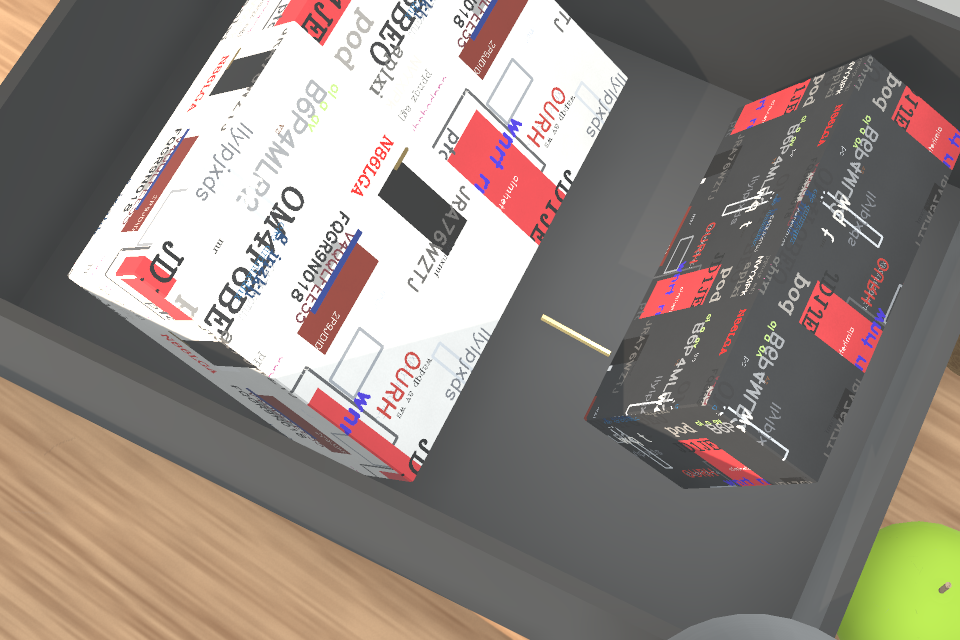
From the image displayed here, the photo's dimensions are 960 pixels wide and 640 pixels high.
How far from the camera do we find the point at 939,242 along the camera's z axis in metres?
0.76

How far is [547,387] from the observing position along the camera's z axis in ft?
2.39

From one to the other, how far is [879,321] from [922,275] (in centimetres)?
11.2

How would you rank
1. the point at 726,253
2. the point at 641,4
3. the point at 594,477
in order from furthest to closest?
the point at 641,4, the point at 594,477, the point at 726,253

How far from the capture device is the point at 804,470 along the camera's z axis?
624 mm

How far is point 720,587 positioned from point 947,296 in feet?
0.53

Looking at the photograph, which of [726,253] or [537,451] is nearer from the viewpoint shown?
[726,253]

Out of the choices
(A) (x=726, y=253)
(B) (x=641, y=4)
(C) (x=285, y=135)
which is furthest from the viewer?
(B) (x=641, y=4)

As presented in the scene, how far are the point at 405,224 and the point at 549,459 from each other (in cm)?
13.4

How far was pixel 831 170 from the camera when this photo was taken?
2.130 feet

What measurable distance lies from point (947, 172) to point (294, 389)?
0.30 m

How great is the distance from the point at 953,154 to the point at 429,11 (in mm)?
237

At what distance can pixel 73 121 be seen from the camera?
717 mm

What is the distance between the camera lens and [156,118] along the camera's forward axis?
78.3 centimetres

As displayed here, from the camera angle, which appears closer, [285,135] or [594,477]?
[285,135]

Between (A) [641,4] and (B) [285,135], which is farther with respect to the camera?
(A) [641,4]

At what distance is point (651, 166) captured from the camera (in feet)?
2.54

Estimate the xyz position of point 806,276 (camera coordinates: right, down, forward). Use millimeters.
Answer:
(133, -18, 636)

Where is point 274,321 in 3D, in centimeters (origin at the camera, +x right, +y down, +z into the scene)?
(-8.2, 0.1, 62.2)

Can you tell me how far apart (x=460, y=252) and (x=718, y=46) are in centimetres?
18.1

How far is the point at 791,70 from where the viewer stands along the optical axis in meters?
0.75

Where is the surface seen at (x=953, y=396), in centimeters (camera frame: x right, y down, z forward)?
(22.2, 3.6, 73.0)

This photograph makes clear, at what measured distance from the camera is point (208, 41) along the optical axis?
800 millimetres
